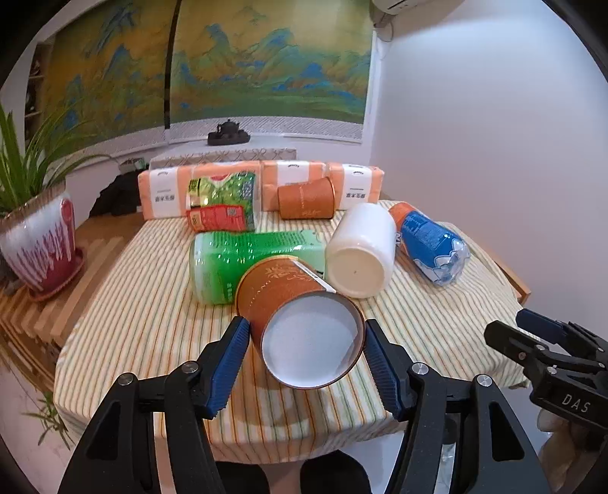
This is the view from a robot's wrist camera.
Q: Suppose a cable pulls the blue-labelled bottle seen at 429,242 and the orange paper cup seen at 296,316 toward the lens at the same speed. Does the orange paper cup seen at 296,316 arrive first?
A: yes
Q: If the blue-labelled bottle seen at 429,242 is tapped gently on its left side as the camera sees it, so it shifts a bit, are the orange paper cup seen at 296,316 and the blue-labelled bottle seen at 429,242 closer together or further apart afterwards?
A: further apart
Q: Looking at the front of a transparency of this image, is the blue-labelled bottle seen at 429,242 on the left or right of the orange paper cup seen at 296,316?
A: right
